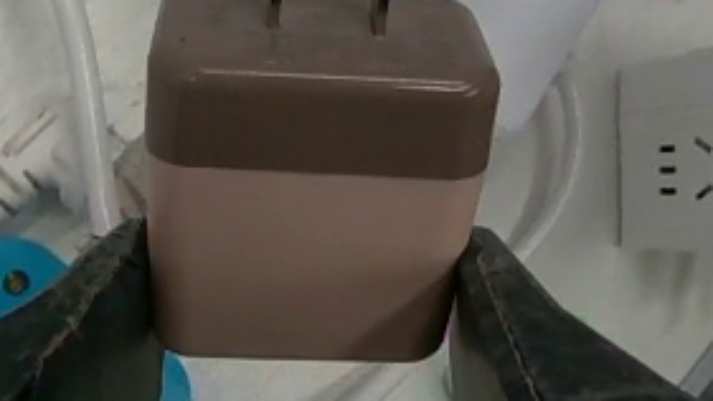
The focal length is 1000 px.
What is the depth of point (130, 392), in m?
0.116
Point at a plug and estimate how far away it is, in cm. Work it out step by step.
Location: (320, 115)
Edge pixels: (147, 120), (490, 131)
Span in the image = sqrt((490 - 147)**2 + (131 - 120)**2) = 343 px
True span ~ 3.9 cm
Distance = focal length * true span / span in the image = 1000 * 3.9 / 343 = 11.4 cm
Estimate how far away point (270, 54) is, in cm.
11.3
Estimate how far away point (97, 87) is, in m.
0.214
